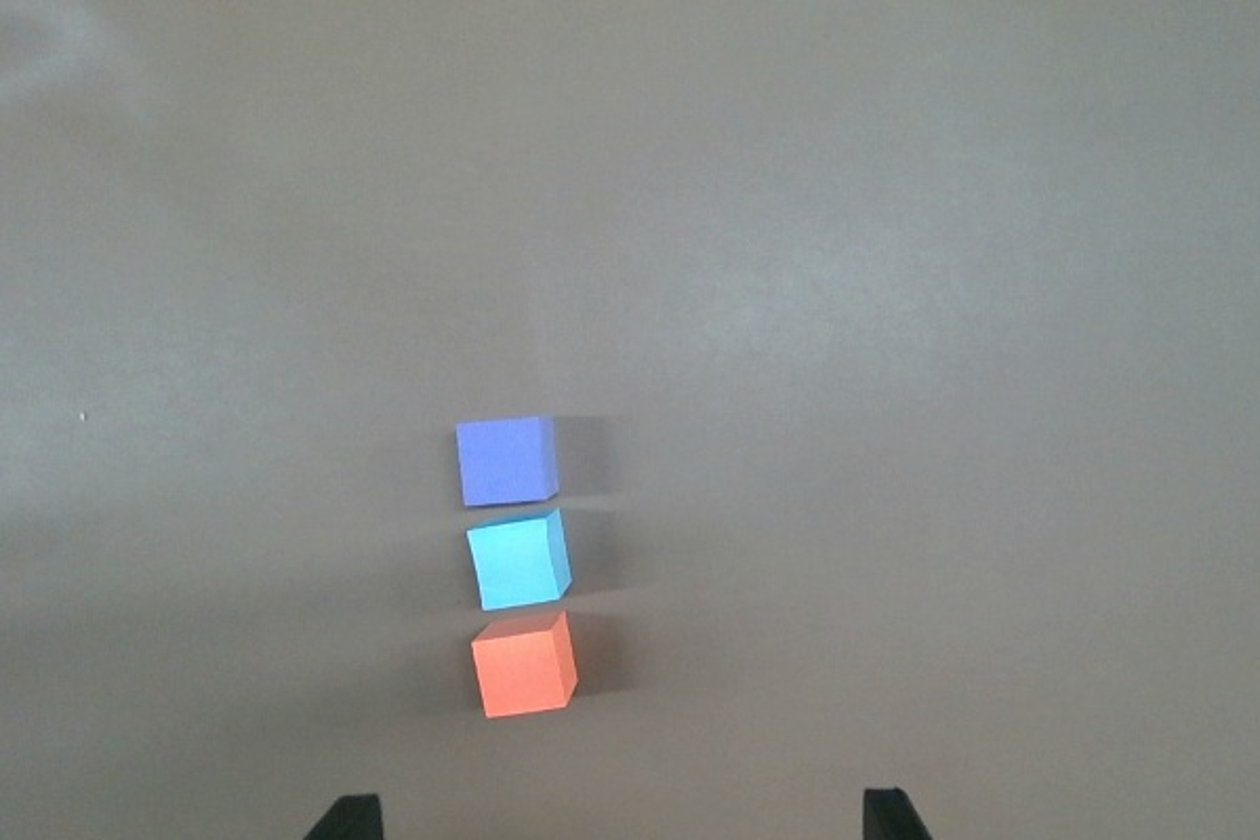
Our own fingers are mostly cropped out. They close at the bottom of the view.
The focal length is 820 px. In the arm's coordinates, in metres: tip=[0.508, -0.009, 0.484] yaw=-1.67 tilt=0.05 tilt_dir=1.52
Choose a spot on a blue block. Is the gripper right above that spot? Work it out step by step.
Blue block: at (507, 457)
Spot straight below the gripper: (690, 510)
Gap right in the picture ≈ -0.129 m
Gap up in the picture ≈ 0.046 m
Picture right, in the arm's axes = (cos(yaw), sin(yaw)) = (cos(-1.67), sin(-1.67)) = (-0.099, -0.995)
Picture up, in the arm's axes = (-sin(yaw), cos(yaw)) = (0.995, -0.099)
Move = gap right · picture right + gap up · picture up = -0.129 · (-0.099, -0.995) + 0.046 · (0.995, -0.099) = (0.059, 0.124) m
Target = tip + move = (0.508, -0.009) + (0.059, 0.124) = (0.567, 0.115) m
Distance to move = √(0.059² + 0.124²) = 0.137 m
Lined up (within 0.02 m)? 0.137 ≥ 0.02, so no
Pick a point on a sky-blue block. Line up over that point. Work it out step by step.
Sky-blue block: at (520, 563)
Spot straight below the gripper: (690, 510)
Gap right in the picture ≈ -0.123 m
Gap up in the picture ≈ -0.030 m
Picture right, in the arm's axes = (cos(yaw), sin(yaw)) = (cos(-1.67), sin(-1.67)) = (-0.099, -0.995)
Picture up, in the arm's axes = (-sin(yaw), cos(yaw)) = (0.995, -0.099)
Move = gap right · picture right + gap up · picture up = -0.123 · (-0.099, -0.995) + (-0.030) · (0.995, -0.099) = (-0.018, 0.125) m
Target = tip + move = (0.508, -0.009) + (-0.018, 0.125) = (0.490, 0.116) m
Distance to move = √((-0.018)² + 0.125²) = 0.126 m
Lined up before moving (within 0.02 m)? 0.126 ≥ 0.02, so no
